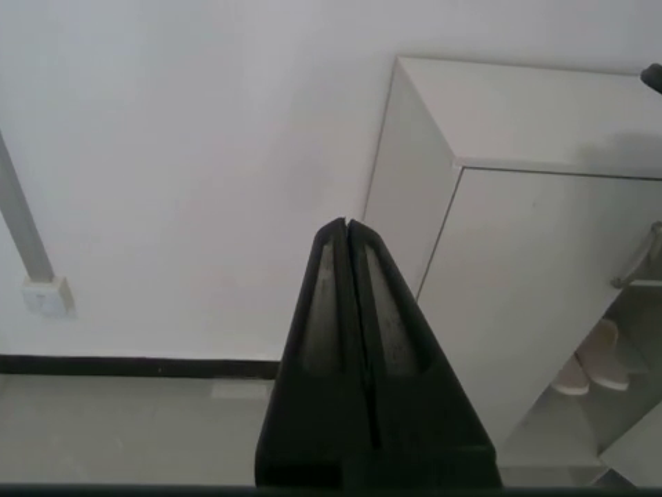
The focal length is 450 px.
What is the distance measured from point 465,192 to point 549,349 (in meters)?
0.334

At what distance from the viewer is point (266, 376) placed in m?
1.074

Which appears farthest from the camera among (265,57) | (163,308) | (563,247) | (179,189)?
(163,308)

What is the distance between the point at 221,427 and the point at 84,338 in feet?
1.185

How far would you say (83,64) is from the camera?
609 mm

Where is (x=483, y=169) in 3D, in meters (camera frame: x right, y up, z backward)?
(0.135, 0.071, -0.410)

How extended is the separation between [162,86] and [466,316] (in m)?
0.520

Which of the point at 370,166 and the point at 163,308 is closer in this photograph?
the point at 370,166

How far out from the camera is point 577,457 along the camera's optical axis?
94.1 centimetres

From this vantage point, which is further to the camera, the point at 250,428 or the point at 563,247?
the point at 250,428

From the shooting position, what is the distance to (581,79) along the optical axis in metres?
0.620

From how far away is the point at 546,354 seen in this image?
0.638 m

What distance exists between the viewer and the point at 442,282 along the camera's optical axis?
495 millimetres

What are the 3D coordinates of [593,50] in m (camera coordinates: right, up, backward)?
(0.379, 0.287, -0.671)

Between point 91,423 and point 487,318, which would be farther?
point 91,423

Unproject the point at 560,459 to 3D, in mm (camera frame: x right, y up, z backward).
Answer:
(468, -430, -934)

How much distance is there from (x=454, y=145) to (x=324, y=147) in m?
0.328

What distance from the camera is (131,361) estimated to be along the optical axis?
101.5cm

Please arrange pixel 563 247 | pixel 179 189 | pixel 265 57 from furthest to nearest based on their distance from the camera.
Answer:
pixel 179 189 > pixel 265 57 > pixel 563 247

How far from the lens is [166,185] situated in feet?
2.428

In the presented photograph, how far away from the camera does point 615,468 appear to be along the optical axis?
92.0 centimetres

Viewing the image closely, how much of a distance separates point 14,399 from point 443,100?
109.6 cm

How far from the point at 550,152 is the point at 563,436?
0.792 m
